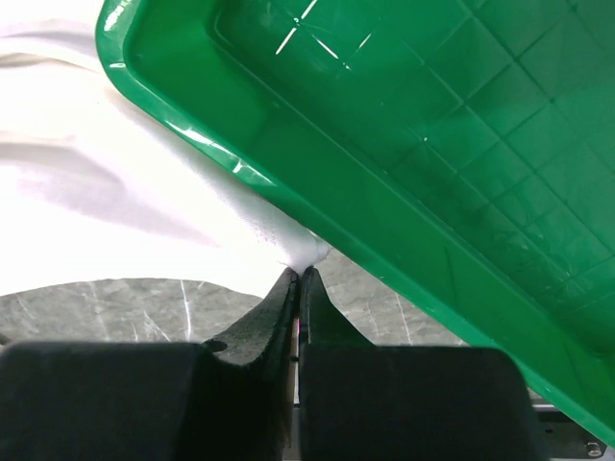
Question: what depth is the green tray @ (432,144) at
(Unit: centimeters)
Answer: 19.3 centimeters

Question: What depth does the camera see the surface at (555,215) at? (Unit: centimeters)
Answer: 20.9 centimeters

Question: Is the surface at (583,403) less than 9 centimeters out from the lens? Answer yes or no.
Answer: no

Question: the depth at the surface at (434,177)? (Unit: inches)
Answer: 8.0 inches

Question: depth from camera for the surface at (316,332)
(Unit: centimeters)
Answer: 8.3 centimeters

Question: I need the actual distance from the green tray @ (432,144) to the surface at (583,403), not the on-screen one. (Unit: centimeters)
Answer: 17.8 centimeters

